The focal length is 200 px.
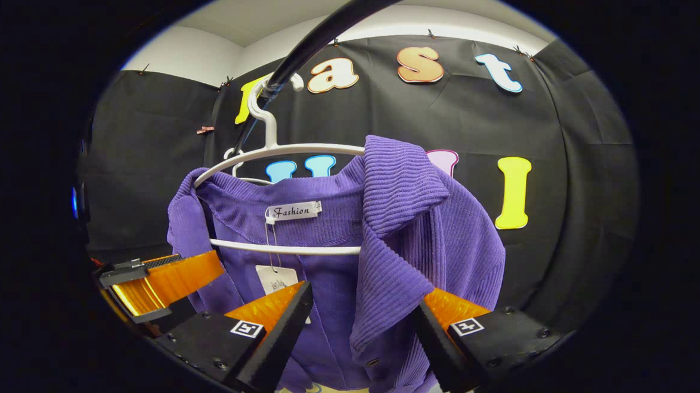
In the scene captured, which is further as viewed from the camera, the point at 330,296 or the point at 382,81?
the point at 382,81

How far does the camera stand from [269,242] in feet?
0.554

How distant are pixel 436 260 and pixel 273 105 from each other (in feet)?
2.995

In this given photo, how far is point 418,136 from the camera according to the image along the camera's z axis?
22.37 inches

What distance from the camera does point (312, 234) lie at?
0.525 ft

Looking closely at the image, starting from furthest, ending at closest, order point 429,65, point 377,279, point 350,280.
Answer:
point 429,65 > point 350,280 > point 377,279

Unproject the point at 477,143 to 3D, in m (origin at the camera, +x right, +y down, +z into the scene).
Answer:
(0.421, -0.201, 0.504)

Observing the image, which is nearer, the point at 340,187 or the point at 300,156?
the point at 340,187

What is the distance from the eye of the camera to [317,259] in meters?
0.158

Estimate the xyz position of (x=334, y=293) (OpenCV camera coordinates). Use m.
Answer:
(-0.015, 0.101, 0.154)

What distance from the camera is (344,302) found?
153 mm

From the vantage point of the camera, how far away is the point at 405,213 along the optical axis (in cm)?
11.1

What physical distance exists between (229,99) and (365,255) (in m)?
1.224

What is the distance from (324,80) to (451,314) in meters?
0.887

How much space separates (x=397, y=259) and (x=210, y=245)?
19.0 centimetres

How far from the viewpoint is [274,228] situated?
16.7 centimetres

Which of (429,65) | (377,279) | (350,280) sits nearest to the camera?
(377,279)

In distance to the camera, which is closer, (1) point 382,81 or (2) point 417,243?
(2) point 417,243

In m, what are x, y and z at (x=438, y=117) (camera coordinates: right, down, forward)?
(0.300, -0.309, 0.548)

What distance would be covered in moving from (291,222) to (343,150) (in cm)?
8.5

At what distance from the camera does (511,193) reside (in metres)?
0.459

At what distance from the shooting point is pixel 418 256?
11.5 centimetres

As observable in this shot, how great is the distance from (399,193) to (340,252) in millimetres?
72
